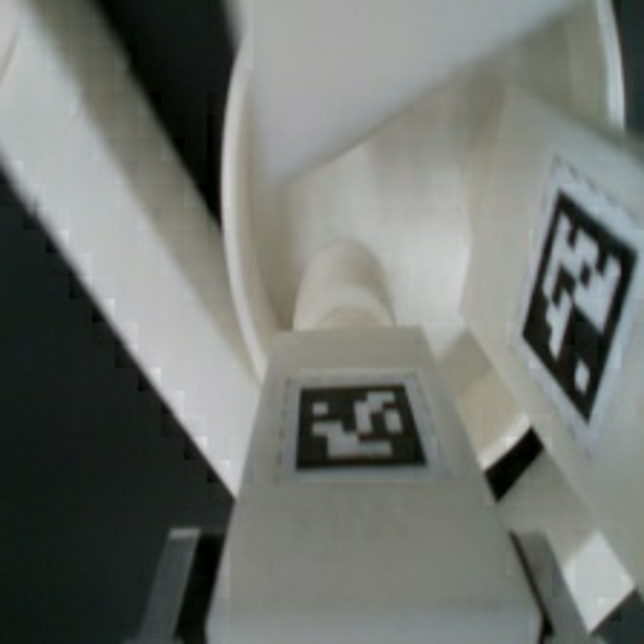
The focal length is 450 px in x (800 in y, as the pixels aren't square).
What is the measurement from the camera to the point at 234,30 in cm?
13.6

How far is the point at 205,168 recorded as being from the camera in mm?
145

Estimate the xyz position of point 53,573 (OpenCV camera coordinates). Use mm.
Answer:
(-113, 60, 188)

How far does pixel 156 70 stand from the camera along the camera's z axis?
0.139 metres

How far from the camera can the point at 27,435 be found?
0.565 feet

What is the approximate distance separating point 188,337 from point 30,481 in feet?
0.327

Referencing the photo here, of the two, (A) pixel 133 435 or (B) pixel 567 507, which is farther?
(A) pixel 133 435

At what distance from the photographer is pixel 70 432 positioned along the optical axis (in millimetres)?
171

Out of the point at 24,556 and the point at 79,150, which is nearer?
the point at 79,150

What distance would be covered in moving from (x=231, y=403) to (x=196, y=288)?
0.83 inches

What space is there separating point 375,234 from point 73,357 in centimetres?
11.1

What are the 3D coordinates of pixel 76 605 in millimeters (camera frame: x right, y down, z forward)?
(-105, 68, 192)

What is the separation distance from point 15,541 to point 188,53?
0.448 ft

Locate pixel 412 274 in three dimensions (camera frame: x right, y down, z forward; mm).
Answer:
(27, -7, 142)

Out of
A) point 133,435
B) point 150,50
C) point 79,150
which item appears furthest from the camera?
point 133,435

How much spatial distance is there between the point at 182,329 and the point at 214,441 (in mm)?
21

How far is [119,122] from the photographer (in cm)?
11.8

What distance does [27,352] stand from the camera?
16.4 centimetres

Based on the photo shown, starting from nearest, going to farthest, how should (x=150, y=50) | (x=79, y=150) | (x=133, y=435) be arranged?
(x=79, y=150) → (x=150, y=50) → (x=133, y=435)

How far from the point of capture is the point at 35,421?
0.171m

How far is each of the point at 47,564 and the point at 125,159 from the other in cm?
12.5

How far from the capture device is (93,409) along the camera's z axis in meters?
0.169
